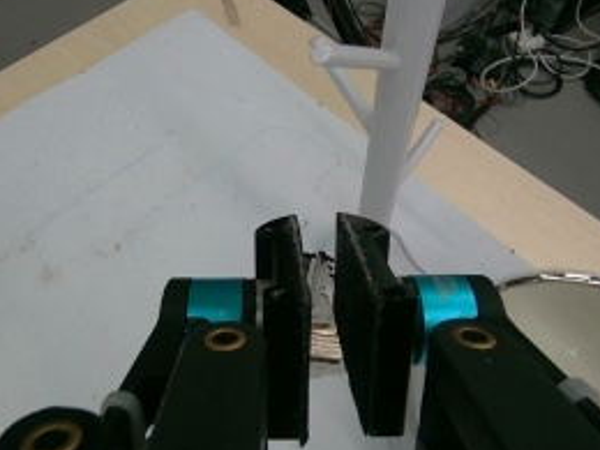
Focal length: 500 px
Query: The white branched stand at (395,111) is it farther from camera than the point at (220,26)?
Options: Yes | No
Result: No
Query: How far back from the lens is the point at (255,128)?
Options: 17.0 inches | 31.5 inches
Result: 17.0 inches
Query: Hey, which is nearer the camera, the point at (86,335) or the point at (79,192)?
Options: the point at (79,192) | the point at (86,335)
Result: the point at (86,335)
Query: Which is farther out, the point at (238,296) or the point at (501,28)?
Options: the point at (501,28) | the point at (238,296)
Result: the point at (501,28)
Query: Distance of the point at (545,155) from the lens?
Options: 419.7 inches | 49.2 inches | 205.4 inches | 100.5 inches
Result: 49.2 inches
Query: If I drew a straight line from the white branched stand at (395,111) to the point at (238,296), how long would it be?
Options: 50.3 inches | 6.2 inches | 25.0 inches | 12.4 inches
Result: 6.2 inches
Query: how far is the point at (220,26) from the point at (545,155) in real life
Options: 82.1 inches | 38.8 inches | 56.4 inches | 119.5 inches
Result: 38.8 inches
